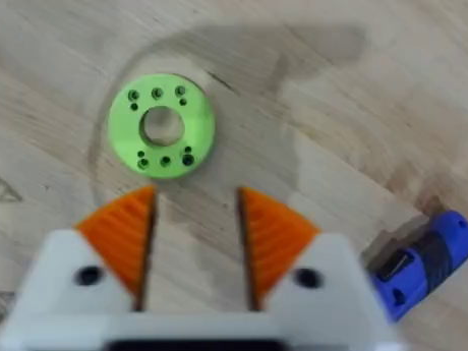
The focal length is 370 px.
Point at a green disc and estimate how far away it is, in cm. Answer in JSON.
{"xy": [159, 90], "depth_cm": 30.5}
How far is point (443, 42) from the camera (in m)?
0.309
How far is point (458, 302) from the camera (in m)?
0.379
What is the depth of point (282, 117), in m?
0.325
